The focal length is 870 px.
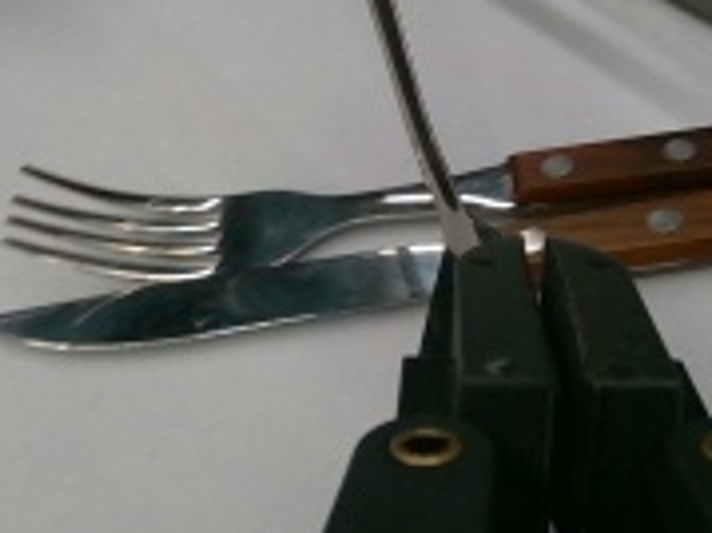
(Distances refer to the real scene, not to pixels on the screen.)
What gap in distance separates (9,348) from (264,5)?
0.370 feet

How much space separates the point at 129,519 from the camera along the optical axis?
0.16 metres

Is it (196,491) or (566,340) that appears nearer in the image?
(566,340)

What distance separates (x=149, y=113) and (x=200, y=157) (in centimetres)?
2.3

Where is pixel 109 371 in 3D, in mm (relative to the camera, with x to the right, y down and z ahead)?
(-49, 21, 182)

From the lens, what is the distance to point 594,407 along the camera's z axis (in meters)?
0.07

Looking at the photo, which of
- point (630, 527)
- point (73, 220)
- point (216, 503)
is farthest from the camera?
point (73, 220)

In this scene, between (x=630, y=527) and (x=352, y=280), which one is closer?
(x=630, y=527)

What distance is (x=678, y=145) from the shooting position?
178mm

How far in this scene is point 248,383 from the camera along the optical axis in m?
0.17

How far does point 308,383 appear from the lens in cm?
17.2

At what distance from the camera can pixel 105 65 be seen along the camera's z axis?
0.773ft

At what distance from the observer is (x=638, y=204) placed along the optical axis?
170 millimetres

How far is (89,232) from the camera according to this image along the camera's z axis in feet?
0.67

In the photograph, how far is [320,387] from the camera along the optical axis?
0.562ft

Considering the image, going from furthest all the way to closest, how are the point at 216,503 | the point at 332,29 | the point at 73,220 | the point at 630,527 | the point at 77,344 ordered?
the point at 332,29
the point at 73,220
the point at 77,344
the point at 216,503
the point at 630,527

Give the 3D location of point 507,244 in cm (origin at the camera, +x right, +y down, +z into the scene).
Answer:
(2.0, -0.3, 11.1)

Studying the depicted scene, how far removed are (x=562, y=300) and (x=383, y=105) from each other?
12.9 cm

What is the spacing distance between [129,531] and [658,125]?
141 mm

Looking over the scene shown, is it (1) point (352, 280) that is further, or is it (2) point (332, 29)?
(2) point (332, 29)

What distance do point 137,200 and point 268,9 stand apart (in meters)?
0.07

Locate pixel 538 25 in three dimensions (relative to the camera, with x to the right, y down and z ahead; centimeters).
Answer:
(4.8, -6.2, 21.9)
